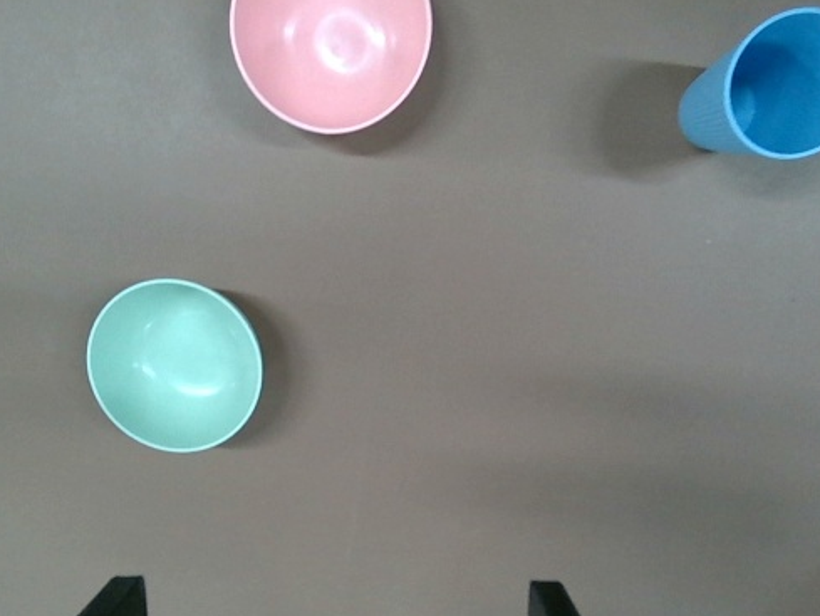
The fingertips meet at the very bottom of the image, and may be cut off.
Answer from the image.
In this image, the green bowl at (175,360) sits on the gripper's left.
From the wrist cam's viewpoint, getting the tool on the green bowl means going up.
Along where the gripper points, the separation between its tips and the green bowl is 38.0 centimeters.
